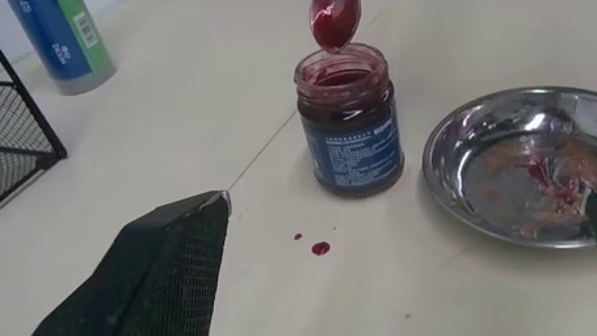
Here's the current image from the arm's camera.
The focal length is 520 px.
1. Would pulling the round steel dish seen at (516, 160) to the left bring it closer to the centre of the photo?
yes
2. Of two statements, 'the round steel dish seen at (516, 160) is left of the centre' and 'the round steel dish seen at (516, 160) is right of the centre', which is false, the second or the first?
the first
